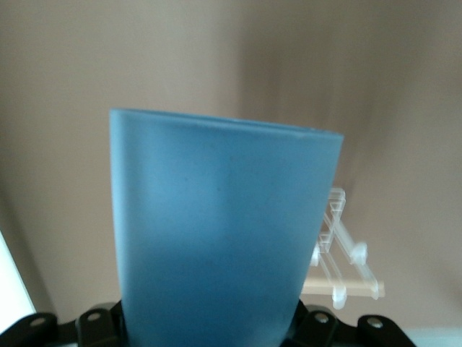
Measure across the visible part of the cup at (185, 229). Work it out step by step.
Real span ~ 7.7 cm
Edge pixels: (114, 227), (317, 234)
Span in the image = sqrt((317 - 114)**2 + (234 - 227)**2) = 203 px
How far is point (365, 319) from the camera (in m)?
0.11
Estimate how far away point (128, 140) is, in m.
0.09
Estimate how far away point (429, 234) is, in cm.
58.8
